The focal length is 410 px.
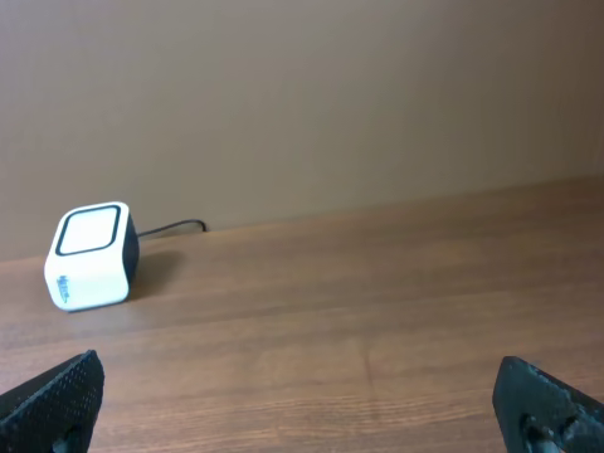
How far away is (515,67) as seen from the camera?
1.875ft

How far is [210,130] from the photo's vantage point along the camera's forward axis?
57.5 cm

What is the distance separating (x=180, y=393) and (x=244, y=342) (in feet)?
0.243

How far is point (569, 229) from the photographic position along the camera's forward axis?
51.0 centimetres

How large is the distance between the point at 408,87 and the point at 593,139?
309 millimetres

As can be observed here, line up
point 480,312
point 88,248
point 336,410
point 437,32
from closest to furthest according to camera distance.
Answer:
1. point 336,410
2. point 480,312
3. point 88,248
4. point 437,32

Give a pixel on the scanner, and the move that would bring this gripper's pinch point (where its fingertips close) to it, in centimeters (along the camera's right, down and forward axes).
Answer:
[89, 257], offset (-24.1, 0.1, 36.7)

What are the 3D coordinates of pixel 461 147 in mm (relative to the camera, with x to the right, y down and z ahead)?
(240, -119, 615)

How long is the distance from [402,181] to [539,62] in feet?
0.817

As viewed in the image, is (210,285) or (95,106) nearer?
(210,285)

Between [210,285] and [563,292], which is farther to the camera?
[210,285]

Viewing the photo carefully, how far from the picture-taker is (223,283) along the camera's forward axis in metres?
0.492

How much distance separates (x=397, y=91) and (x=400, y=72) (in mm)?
25

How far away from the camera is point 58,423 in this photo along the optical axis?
0.079m

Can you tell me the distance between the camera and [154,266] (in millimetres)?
554

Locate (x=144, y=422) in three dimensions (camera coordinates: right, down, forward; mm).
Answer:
(-124, 154, 319)

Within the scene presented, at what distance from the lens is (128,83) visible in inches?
21.26

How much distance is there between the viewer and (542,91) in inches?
23.16
